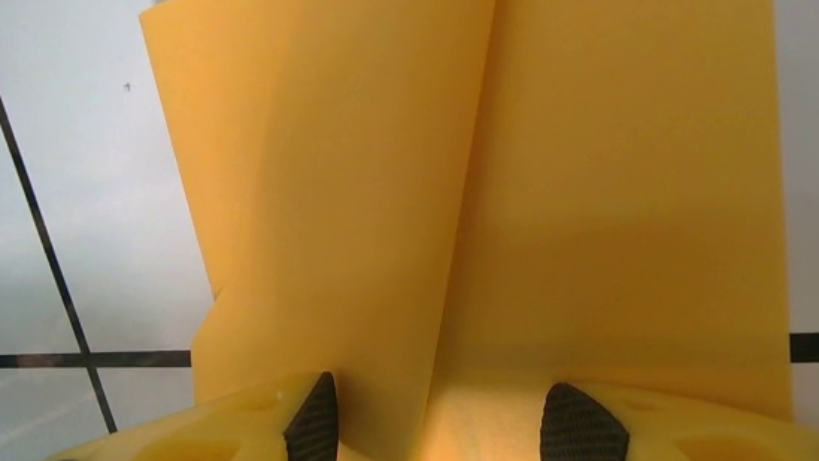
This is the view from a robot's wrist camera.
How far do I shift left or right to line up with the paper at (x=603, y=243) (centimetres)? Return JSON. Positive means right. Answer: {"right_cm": 1.8}
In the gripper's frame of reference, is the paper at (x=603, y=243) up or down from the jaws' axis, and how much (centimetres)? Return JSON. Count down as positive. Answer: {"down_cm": -3.4}
